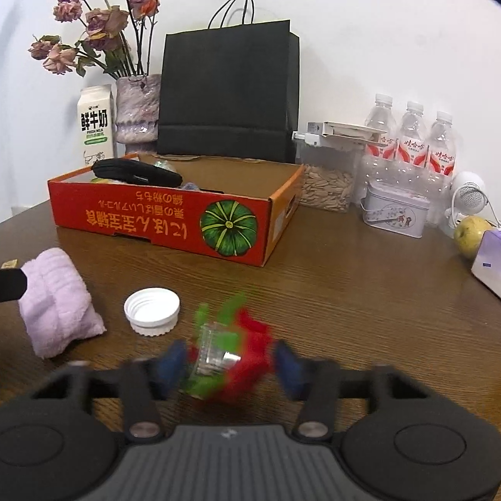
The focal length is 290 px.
[INFO] the white bottle cap width, estimated (mm): 40
[INFO] camera range to the tin (mm): 379
[INFO] shallower of the white bottle cap and the pear: white bottle cap
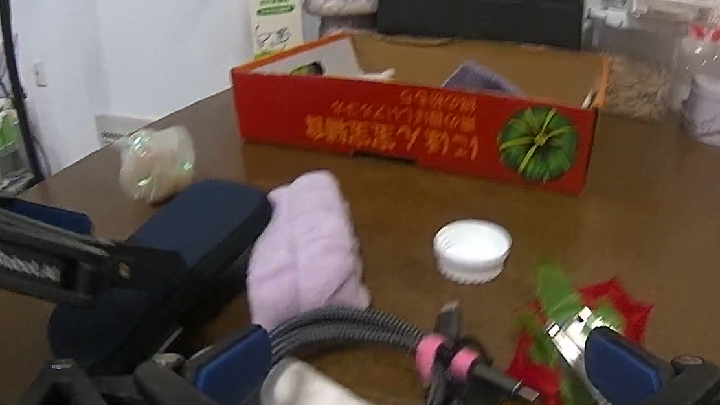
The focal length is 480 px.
[INFO] the white cap width, estimated (mm): 41
[INFO] camera range to the red cardboard box (mm): 366
[INFO] shallower of the white cap and the lilac fuzzy cloth: lilac fuzzy cloth
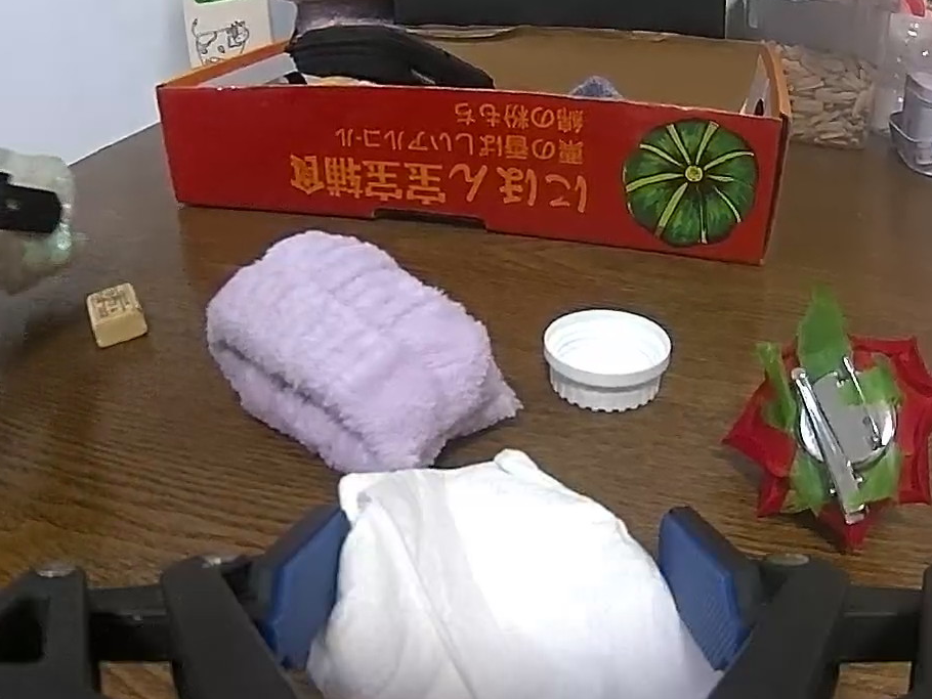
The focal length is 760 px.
[INFO] camera range to the white cap (mm): 235
[INFO] shallower of the folded purple towel and the black pouch: folded purple towel
